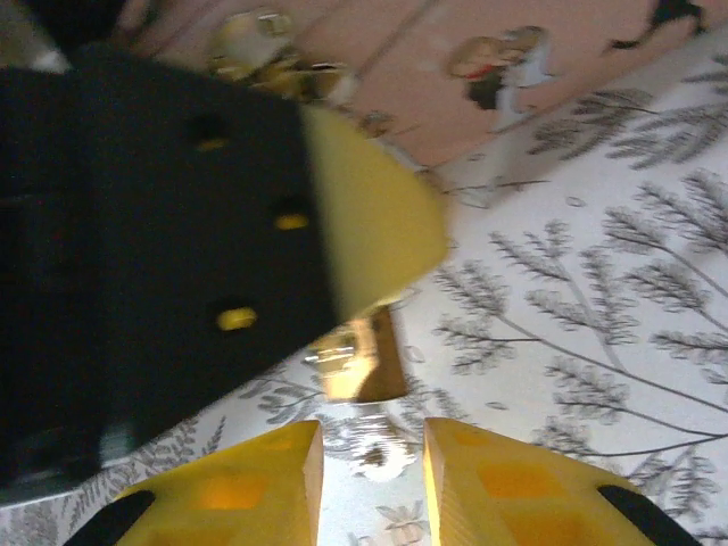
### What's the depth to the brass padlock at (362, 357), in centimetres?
I'd estimate 8.9 centimetres.

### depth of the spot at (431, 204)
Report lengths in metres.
It's roughly 0.096 metres from the lens.

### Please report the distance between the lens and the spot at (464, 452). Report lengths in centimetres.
The camera is 7.4 centimetres from the spot at (464, 452).

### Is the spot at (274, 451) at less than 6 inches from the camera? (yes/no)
yes

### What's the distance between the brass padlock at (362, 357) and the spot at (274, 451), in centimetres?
Close to 2.4 centimetres.

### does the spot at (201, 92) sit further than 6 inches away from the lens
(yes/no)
no

